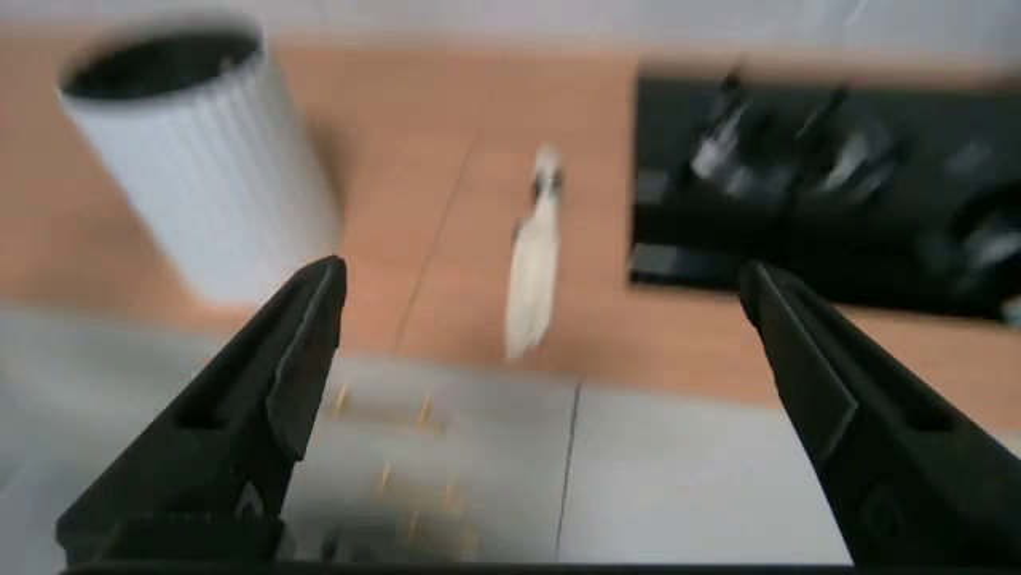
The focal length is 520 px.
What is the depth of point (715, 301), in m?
0.467
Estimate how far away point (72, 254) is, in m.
0.542
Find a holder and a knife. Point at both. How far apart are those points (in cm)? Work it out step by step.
Holder: pixel (201, 152), depth ≈ 34.7 cm
Knife: pixel (535, 262), depth ≈ 48.8 cm
Difference in the image plane ≈ 24.0 cm
Depth difference = 48.8 - 34.7 = 14.1 cm
Distance = √(difference in the image plane² + depth difference²) = √(24.0² + 14.1²) = 27.8 cm
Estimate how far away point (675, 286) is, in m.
0.479
